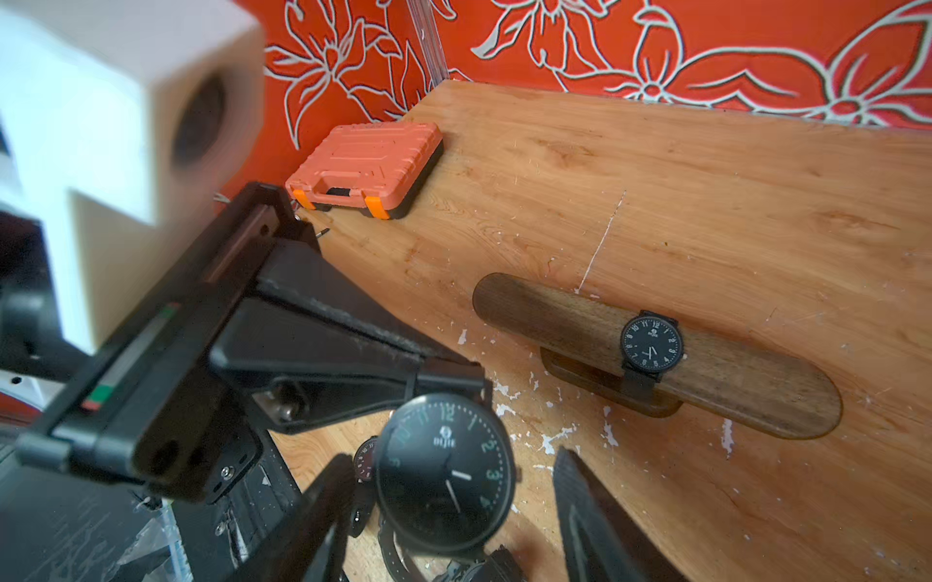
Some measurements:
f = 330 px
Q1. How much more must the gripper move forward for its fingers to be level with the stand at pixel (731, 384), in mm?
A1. Around 109 mm

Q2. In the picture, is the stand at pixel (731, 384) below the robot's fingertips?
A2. No

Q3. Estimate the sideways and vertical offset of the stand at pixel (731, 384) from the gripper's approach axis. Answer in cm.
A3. 18.6 cm to the right, 6.9 cm down

